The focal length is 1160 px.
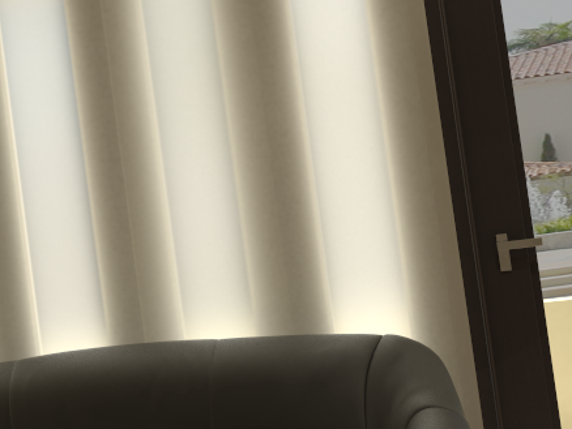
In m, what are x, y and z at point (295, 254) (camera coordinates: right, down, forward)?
(0.03, 0.15, 4.22)

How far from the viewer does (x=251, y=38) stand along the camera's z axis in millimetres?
4200

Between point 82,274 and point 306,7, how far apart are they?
1.29m

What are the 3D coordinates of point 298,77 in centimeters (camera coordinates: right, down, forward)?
(4, -49, 419)

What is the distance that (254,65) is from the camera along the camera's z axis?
4.21 m

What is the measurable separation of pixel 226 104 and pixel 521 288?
1223 mm

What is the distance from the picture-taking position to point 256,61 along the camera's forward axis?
4.20 meters

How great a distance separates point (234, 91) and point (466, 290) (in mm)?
1081

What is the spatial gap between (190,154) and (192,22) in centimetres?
48

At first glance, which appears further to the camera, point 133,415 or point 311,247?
point 311,247

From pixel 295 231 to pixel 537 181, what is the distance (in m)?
0.86

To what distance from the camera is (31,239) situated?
14.1 ft

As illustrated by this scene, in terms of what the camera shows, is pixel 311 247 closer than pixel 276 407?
No

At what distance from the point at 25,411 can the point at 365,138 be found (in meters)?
1.52

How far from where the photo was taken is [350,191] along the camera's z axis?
420 cm

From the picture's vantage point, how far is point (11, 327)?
4333 mm

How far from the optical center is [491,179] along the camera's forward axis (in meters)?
4.19

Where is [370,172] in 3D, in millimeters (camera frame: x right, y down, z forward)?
(296, -150, 4186)

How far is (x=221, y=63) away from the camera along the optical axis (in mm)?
4215

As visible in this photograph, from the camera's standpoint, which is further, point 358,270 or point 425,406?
point 358,270

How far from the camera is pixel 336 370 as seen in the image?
12.7ft
